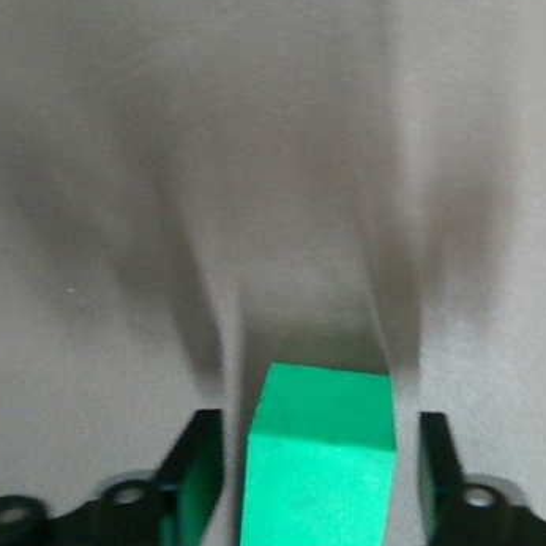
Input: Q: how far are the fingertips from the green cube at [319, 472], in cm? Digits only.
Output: 3.6
